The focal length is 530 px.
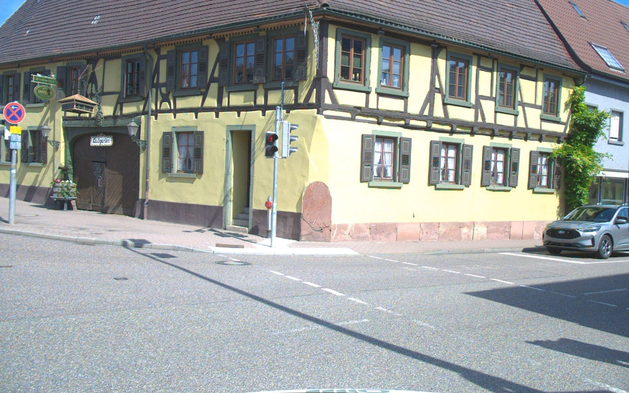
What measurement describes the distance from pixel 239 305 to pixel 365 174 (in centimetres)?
1010

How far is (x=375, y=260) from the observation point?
1291 cm

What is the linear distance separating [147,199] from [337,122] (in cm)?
972

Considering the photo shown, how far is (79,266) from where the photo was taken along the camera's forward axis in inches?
371

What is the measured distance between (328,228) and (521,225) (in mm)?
8454

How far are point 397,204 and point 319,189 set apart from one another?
269cm

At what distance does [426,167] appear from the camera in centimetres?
1767

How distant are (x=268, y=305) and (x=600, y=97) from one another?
62.9 ft

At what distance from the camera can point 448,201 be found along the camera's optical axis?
713 inches

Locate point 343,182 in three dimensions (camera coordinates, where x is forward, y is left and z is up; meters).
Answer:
(15.88, -0.71, 0.30)

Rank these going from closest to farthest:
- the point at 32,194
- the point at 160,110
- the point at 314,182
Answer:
the point at 314,182 < the point at 160,110 < the point at 32,194

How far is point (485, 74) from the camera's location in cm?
1869

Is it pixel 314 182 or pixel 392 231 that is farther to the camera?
pixel 392 231

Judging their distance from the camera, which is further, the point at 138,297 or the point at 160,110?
the point at 160,110

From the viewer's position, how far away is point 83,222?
1694 cm

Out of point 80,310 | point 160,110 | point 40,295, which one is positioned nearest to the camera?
point 80,310

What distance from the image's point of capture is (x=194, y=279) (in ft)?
28.6

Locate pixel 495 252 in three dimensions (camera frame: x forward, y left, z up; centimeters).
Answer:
(1658, -552, -177)

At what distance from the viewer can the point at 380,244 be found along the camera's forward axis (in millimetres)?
15988

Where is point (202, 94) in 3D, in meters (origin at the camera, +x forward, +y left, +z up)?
(17.93, 3.98, 3.18)

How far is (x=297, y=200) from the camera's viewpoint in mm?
15859

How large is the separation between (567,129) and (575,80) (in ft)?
6.26

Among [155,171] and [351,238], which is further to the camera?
[155,171]
